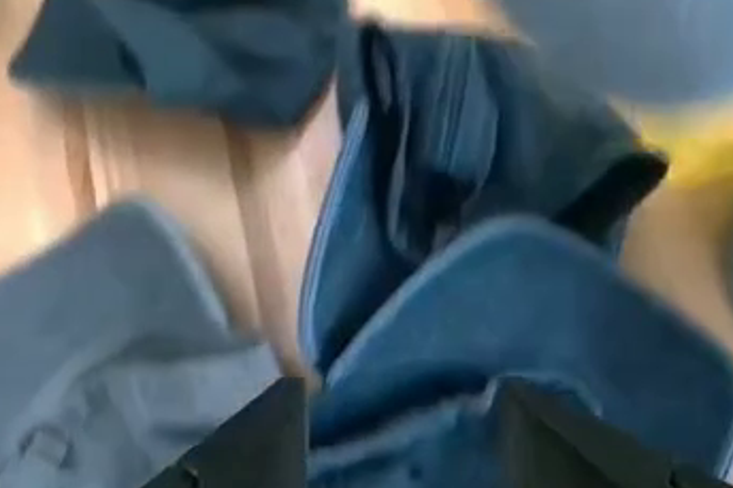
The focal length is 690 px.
Input: Which side edge of the frame is the hat near (194, 9) closest to: left or right?
Output: left
Input: Should someone who says the hat near (194, 9) appears right of the gripper in the wrist camera view be corrected?
Output: yes
